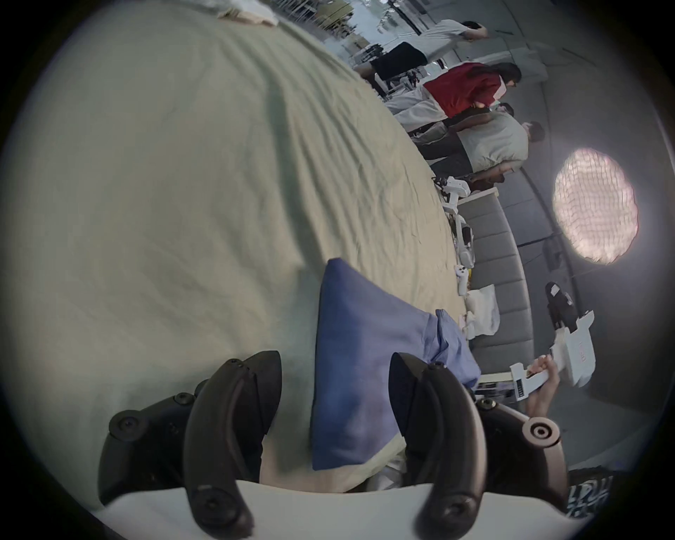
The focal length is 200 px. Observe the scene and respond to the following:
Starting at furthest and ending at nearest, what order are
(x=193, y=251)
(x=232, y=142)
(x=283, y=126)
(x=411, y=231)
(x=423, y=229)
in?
1. (x=423, y=229)
2. (x=411, y=231)
3. (x=283, y=126)
4. (x=232, y=142)
5. (x=193, y=251)

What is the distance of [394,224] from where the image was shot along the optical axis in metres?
0.275

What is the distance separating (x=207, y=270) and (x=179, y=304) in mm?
22

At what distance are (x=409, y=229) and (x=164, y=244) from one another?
13.23 inches

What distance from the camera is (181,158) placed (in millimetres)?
78

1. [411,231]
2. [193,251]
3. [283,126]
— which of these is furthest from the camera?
[411,231]

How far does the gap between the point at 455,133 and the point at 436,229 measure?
141.7 centimetres

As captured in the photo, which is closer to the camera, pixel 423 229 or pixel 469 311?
pixel 423 229

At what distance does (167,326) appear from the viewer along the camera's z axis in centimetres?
6.4

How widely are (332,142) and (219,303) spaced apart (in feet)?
0.677

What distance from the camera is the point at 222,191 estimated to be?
0.097 m

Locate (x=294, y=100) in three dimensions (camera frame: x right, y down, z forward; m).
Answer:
(-0.048, -0.189, 0.165)

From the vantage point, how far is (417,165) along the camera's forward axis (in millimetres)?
628

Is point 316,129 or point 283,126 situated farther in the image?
point 316,129

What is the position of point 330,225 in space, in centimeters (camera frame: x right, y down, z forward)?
(-0.6, -3.8, 16.4)

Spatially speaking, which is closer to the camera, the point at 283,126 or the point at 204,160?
the point at 204,160

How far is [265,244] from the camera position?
0.115 metres

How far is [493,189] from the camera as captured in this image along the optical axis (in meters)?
1.019

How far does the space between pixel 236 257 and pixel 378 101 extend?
772 millimetres

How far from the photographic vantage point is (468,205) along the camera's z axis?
1128 mm

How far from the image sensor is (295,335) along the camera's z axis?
0.118 meters

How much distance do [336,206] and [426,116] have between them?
1565mm

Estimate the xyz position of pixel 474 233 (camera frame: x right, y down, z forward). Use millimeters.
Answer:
(854, -233, 1046)
